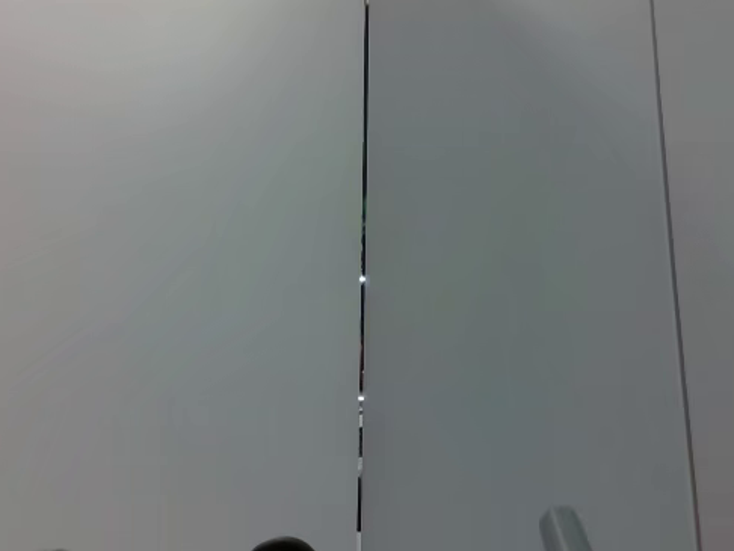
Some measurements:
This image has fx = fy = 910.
Pixel column 296, row 292 — depth (mm)? A rough figure will do. Don't use digits.
nine hundred thirty-eight millimetres
Tell me the distance from the camera to pixel column 281, row 456. (Unit: mm) A rough figure will do. Don't use digits.
eight hundred eighty-three millimetres
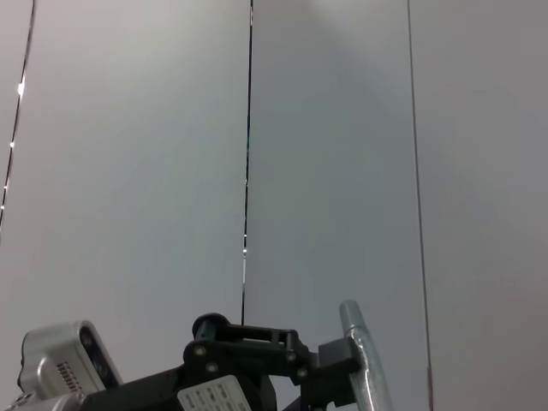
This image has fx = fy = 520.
Pixel column 459, row 185 — depth (mm)? A rough figure will do. Don't use digits.
six hundred twenty-one millimetres
Tell me the distance from the camera to pixel column 328, row 44. (Unit: mm) A rough figure will do. Don't use digits.
eight hundred seventy-three millimetres
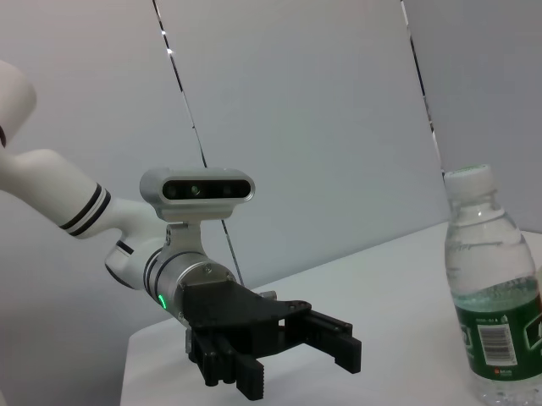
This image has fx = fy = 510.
Pixel column 23, row 289 — depth (mm)? A rough figure will do. Don't use digits.
eight hundred three millimetres
Tell me the distance from the camera to pixel column 217, row 112. (Unit: mm) A rough figure will do. Don't use digits.
eight hundred forty-two millimetres
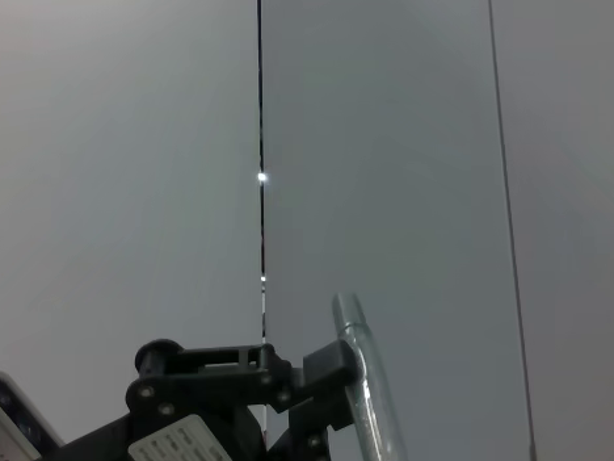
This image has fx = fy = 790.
Pixel column 215, row 234 — depth (mm)? A rough figure will do. Don't use digits.
nine hundred ninety-two millimetres
Tell me the distance from the camera to pixel column 22, row 281. (Unit: mm) A rough figure will do. Don't use digits.
eight hundred fifty-four millimetres
